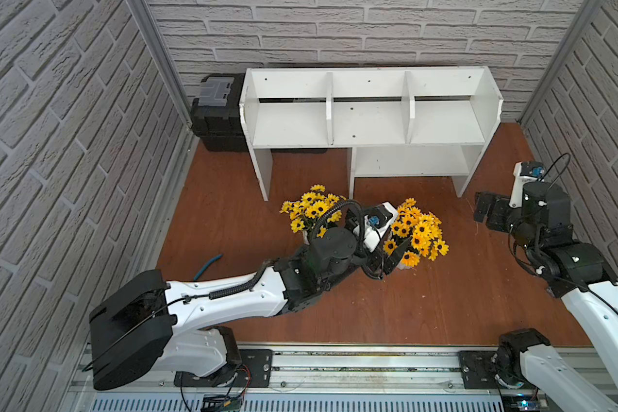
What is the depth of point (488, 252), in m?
0.934
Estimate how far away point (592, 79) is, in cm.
94.0
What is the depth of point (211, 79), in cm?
110.1
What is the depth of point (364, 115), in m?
0.899
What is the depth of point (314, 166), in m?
1.107
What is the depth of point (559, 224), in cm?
54.7
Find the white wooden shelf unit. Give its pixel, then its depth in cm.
(395, 120), 89.4 cm
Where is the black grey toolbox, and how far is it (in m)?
(215, 115), 1.026 m
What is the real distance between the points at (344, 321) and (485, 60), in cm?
85.7
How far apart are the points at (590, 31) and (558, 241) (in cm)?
70.7
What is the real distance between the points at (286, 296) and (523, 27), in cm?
95.7
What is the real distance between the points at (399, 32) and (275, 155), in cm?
52.8
